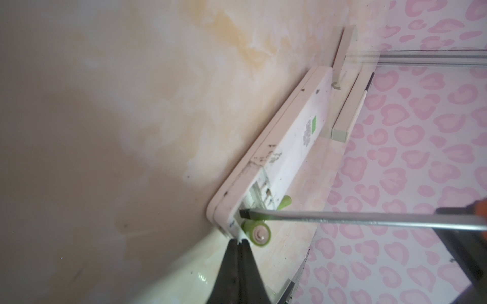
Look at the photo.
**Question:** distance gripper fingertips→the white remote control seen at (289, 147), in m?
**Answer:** Around 0.067m, I'd say.

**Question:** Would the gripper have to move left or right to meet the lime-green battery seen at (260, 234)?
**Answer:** Easy: right.

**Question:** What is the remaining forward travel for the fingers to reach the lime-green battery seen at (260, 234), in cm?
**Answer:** Close to 0.6cm.

